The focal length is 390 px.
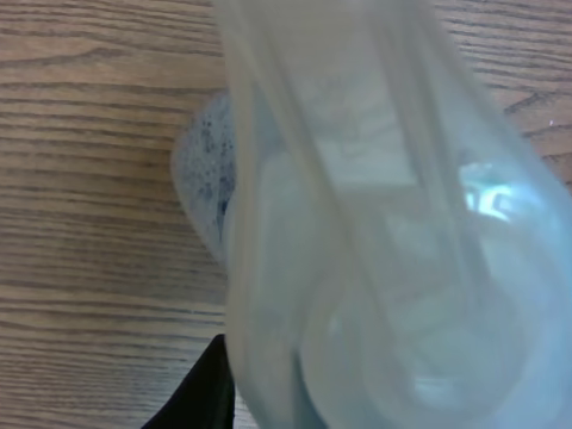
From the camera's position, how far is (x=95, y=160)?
0.612ft

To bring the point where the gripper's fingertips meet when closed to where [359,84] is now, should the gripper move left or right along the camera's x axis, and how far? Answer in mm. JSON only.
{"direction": "right", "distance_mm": 41}

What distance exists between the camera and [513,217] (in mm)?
197

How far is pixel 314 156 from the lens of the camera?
18.9 centimetres

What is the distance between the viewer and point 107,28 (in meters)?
0.179

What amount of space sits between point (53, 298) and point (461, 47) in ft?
0.793

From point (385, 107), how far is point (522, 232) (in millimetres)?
93

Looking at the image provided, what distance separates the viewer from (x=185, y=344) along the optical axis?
201mm

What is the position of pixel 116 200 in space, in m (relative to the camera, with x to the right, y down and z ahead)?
(-0.085, -0.007, 0.190)

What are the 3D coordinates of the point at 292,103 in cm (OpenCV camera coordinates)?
(0.3, -5.4, 18.8)

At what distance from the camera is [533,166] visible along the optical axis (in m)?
0.202

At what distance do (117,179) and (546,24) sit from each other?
0.224 meters

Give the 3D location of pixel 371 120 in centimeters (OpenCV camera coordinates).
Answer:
(4.1, -4.6, 19.2)

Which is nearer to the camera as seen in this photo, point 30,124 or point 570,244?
point 30,124

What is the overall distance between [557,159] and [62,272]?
0.852 ft

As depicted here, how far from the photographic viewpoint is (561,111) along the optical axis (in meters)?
0.200

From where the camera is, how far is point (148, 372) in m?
0.202

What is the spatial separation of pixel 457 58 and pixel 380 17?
4.3 centimetres

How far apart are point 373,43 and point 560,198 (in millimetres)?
125

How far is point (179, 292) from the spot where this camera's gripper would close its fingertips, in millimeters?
114

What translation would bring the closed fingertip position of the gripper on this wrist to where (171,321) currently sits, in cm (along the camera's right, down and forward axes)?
(-5.4, 2.2, 10.4)

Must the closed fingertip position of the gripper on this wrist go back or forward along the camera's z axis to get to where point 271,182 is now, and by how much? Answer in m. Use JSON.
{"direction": "forward", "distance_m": 0.088}

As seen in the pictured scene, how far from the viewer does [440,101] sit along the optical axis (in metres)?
0.193
